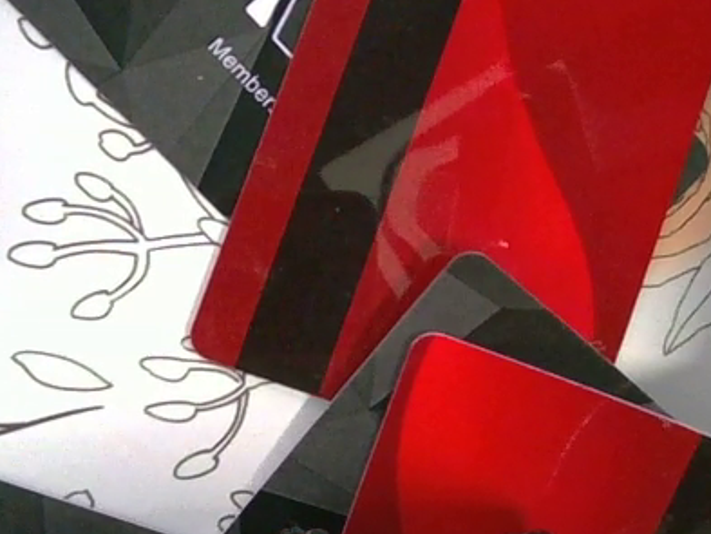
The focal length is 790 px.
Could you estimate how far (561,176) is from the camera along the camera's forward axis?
0.104 meters

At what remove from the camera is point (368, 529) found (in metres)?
0.096

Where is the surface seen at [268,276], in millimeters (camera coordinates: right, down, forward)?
(-11, 1, 99)

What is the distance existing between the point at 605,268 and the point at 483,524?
0.123 ft

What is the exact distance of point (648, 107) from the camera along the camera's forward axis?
0.346 feet

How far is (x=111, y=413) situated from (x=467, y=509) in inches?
1.78

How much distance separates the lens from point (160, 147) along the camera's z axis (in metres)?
0.098

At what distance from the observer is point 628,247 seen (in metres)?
0.105

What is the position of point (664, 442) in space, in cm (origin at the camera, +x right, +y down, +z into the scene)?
(3.8, 2.2, 9.3)

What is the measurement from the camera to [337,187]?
100 millimetres

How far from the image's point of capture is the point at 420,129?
101 mm

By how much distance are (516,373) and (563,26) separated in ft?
0.154

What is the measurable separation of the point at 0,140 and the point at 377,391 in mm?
54

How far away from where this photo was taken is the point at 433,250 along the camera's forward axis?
0.332ft

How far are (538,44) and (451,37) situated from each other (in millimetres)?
12

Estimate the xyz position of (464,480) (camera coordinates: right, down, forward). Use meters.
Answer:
(0.014, 0.026, 0.095)

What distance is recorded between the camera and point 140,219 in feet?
0.319
